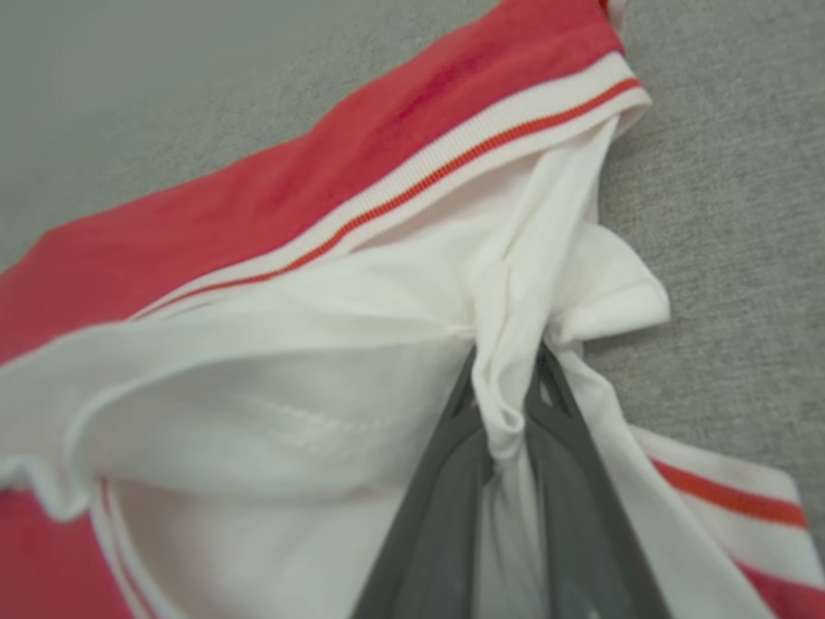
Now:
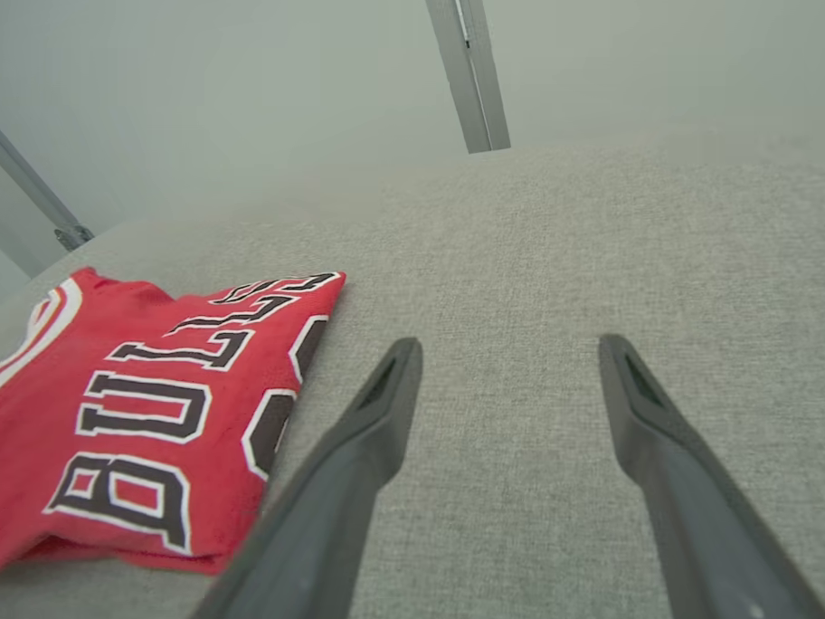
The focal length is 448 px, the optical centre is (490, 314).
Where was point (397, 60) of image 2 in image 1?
out of view
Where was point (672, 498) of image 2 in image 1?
on the gripper
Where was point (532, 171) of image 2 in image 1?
[344, 12]
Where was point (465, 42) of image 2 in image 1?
out of view
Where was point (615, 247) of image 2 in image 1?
hidden
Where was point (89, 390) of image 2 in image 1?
out of view
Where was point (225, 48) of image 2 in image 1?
out of view
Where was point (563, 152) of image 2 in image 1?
out of view
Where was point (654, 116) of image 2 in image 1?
out of view
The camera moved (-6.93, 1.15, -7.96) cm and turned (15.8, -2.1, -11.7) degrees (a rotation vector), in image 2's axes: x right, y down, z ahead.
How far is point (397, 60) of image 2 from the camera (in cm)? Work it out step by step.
Same point in image 1: out of view, so can't triangulate
Depth ≈ 65.2 cm
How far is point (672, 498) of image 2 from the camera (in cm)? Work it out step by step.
Same point in image 1: it moves with the camera, so can't triangulate
Depth ≈ 7.0 cm
